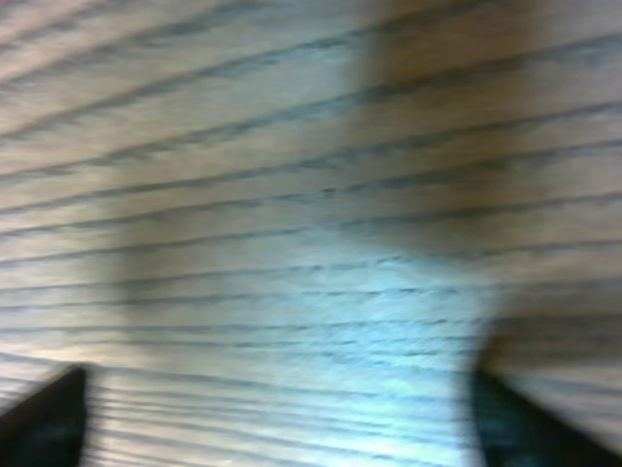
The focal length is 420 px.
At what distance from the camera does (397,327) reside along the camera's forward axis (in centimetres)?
9.4

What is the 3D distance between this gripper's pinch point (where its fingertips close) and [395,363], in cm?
2.5

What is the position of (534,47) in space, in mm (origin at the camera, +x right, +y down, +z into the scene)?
(34, -28, 64)

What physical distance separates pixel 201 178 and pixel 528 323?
7.3 centimetres

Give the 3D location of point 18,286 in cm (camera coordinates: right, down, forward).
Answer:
(-7.9, 1.4, 10.9)

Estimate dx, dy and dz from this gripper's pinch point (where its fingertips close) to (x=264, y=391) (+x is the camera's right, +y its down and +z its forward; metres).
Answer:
(-0.007, 0.008, 0.017)

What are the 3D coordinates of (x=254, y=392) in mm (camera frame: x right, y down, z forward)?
(-15, 43, 113)

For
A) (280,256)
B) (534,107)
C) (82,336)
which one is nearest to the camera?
(534,107)

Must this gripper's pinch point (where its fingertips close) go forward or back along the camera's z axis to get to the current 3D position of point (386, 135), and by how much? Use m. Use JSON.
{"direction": "back", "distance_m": 0.020}

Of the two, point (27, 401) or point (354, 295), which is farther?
point (354, 295)

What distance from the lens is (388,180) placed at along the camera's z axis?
0.08 metres

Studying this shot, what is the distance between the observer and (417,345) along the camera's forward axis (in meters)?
0.10

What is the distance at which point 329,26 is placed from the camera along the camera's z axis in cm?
6.8

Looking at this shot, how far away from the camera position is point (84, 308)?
0.11 metres

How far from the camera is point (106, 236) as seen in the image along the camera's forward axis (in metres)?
0.10

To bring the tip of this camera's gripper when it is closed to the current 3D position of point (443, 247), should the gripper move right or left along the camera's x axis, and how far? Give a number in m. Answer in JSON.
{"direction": "right", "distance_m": 0.031}

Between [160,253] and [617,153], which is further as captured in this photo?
[160,253]

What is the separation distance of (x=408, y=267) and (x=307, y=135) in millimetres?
34

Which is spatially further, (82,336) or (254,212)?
(82,336)

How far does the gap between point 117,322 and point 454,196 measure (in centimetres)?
8.9

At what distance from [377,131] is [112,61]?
0.05m

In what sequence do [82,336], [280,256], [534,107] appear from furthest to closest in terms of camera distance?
[82,336] → [280,256] → [534,107]

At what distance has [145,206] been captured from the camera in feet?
0.30

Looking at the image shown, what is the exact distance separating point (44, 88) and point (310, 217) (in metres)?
0.06

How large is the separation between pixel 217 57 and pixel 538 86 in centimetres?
5.3

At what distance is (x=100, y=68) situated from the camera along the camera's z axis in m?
0.08

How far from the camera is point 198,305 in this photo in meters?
0.10
